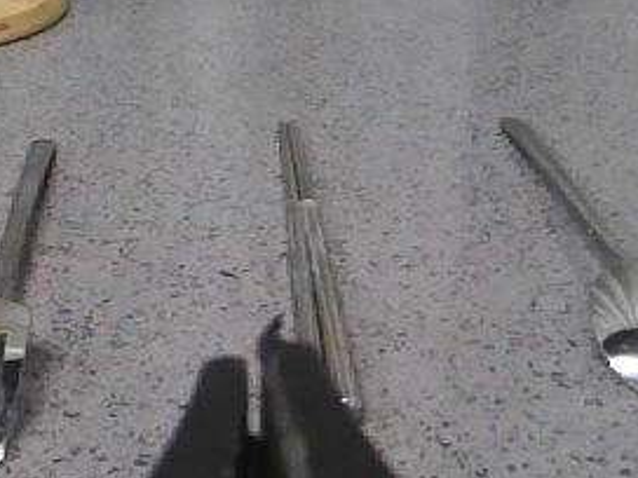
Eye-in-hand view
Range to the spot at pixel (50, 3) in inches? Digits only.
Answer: 21.9
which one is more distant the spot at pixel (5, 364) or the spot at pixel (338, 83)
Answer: spot at pixel (338, 83)
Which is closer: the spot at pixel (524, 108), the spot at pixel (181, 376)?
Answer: spot at pixel (181, 376)
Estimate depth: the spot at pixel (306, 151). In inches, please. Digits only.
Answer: 17.0
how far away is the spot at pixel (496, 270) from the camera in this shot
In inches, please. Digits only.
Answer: 14.0
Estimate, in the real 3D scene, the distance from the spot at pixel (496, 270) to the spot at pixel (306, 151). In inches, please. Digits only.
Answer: 4.1
